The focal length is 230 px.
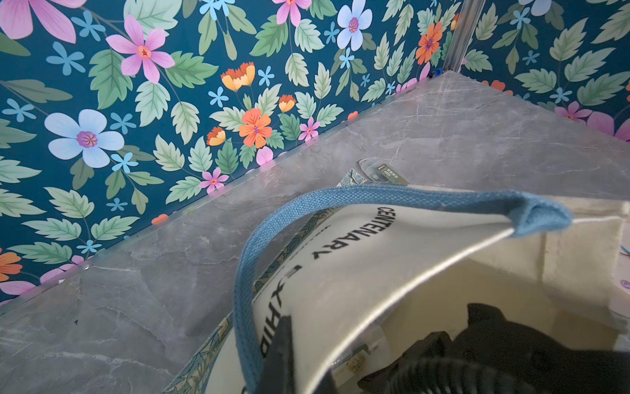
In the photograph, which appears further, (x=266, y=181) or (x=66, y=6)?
(x=266, y=181)

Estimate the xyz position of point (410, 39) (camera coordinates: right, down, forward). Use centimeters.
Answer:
(22.3, -34.6, 56.3)

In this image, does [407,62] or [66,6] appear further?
[407,62]

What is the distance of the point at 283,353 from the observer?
0.239 feet

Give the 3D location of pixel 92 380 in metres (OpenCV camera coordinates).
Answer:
(-0.304, 0.235, 0.299)

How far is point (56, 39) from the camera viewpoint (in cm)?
25.5

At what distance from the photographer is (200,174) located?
0.456 m

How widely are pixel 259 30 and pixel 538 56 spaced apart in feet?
2.004

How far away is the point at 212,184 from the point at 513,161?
0.599m

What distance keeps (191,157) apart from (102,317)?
280 mm

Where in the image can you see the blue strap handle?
[244,274]

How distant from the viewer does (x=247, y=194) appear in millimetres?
478

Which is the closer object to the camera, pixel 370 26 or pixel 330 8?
pixel 330 8

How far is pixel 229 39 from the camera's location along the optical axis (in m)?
0.356

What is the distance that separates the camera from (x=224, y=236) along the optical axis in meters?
0.421

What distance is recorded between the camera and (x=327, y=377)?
0.221ft

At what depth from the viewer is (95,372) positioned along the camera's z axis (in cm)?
30.5

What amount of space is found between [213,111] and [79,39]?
0.587 feet
